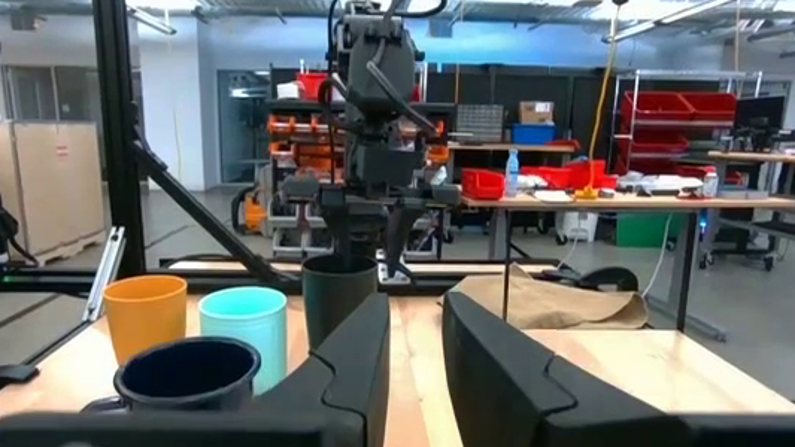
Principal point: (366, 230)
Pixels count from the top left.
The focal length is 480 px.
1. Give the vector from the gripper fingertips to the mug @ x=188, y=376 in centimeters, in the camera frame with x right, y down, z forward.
-15.5, 10.0, 28.0
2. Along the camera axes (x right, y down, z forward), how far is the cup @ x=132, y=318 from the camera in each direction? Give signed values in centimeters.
-21.8, 8.2, 44.5
